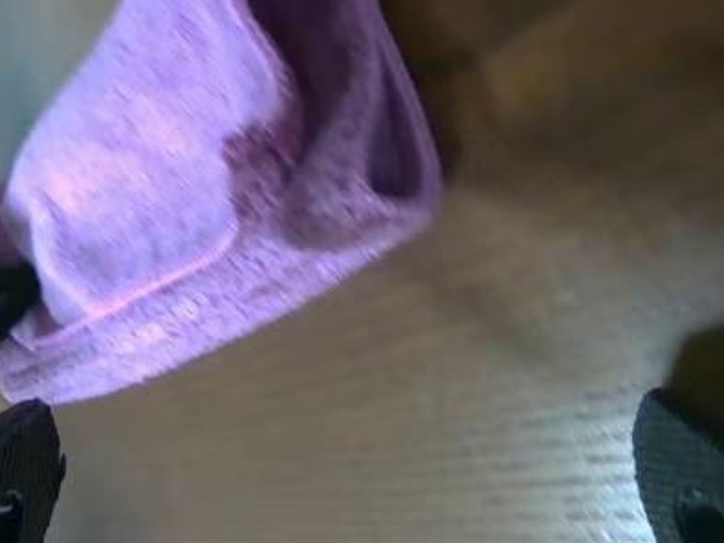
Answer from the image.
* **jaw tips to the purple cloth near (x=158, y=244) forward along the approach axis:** 93 millimeters
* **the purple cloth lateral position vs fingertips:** left 55 millimeters
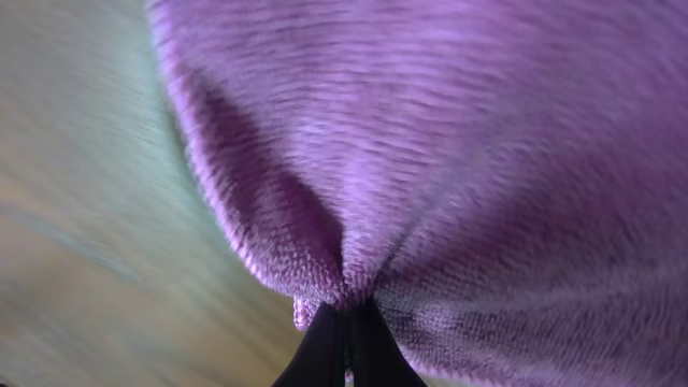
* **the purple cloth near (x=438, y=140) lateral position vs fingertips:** right 19 millimeters
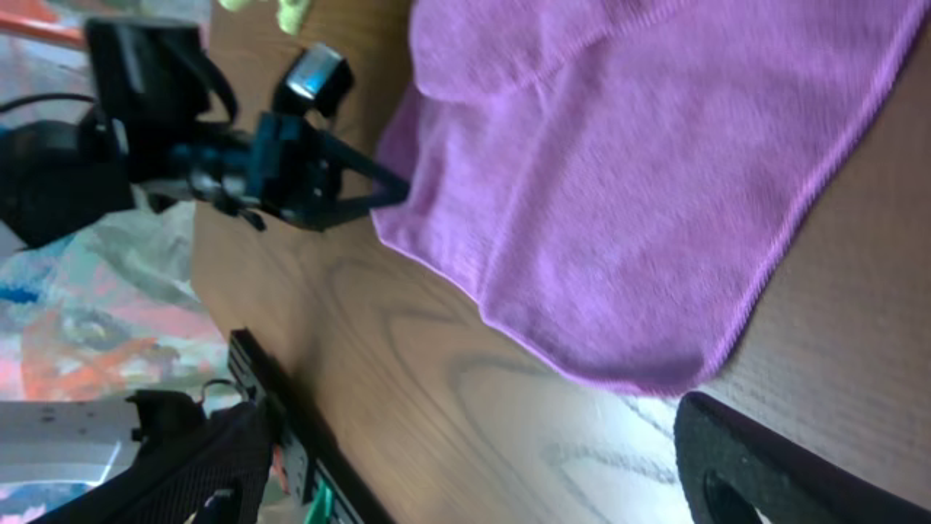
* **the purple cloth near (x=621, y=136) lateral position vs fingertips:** right 81 millimeters
